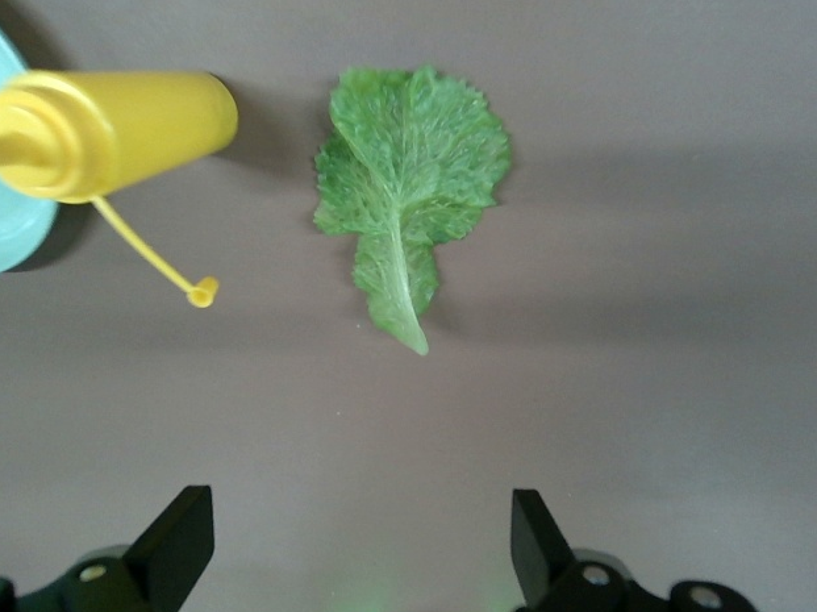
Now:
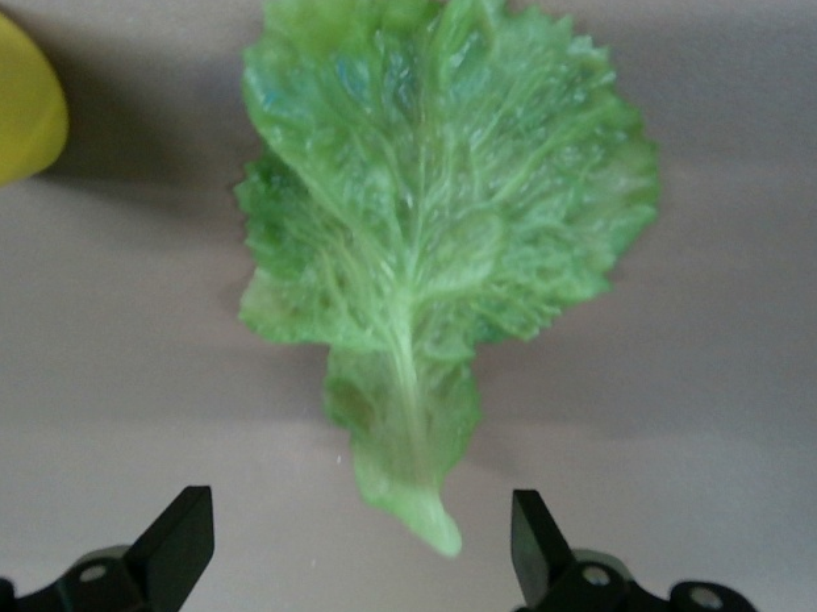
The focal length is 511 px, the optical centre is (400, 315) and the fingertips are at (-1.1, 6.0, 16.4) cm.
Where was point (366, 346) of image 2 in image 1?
[378, 231]
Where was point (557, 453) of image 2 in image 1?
[482, 314]
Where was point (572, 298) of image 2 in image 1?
[475, 204]
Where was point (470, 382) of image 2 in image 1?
[431, 262]
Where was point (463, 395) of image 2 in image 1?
[428, 269]
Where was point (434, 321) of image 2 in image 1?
[411, 224]
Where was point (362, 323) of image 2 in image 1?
[376, 219]
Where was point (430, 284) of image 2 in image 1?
[408, 198]
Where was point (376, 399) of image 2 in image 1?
[382, 264]
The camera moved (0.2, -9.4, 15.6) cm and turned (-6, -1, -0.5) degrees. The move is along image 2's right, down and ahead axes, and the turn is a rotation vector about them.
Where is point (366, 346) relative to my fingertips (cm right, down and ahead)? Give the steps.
Same point in image 1: (378, 231)
Lens distortion: small
Corrected for the turn = (378, 231) rotated by (6, 1, 0.5) degrees = (388, 175)
Disparity in y = 175 - 346 = -171 px
Pixels from centre = 175 - 315 = -140 px
Depth = (focal length * move down - pixels from centre * move ahead) / disparity = (511 * (-9.4) - (-140) * 15.6) / (-171) = (-4803.4 - (-2184)) / (-171) = -2619.4 / (-171) = 15.3 cm
Right of the camera = (x - centre x) * depth / focal length = (366 - 400) * 15.3 / 511 = -1.0 cm
Down from the camera = (y - centre y) * depth / focal length = (346 - 315) * 15.3 / 511 = 0.9 cm
Offset = (right, down, depth) - fingertips = (-1.0, 0.9, 15.3) - (-1.1, 6.0, 16.4) = (0.1, -5.1, -1.1) cm
Is that point where the fingertips would close? no
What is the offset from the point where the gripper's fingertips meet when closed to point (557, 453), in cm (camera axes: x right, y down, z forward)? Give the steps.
Same point in image 1: (482, 314)
Lens distortion: small
Corrected for the turn = (482, 314) rotated by (6, 1, 0.5) degrees = (492, 261)
Disparity in y = 261 - 453 = -192 px
Pixels from centre = 261 - 315 = -54 px
Depth = (focal length * move down - pixels from centre * move ahead) / disparity = (511 * (-9.4) - (-54) * 15.6) / (-192) = (-4803.4 - (-842.4)) / (-192) = -3961 / (-192) = 20.6 cm
Right of the camera = (x - centre x) * depth / focal length = (557 - 400) * 20.6 / 511 = 6.3 cm
Down from the camera = (y - centre y) * depth / focal length = (453 - 315) * 20.6 / 511 = 5.6 cm
Offset = (right, down, depth) - fingertips = (6.3, 5.6, 20.6) - (-1.1, 6.0, 16.4) = (7.4, -0.4, 4.2) cm
Is that point where the fingertips would close? no
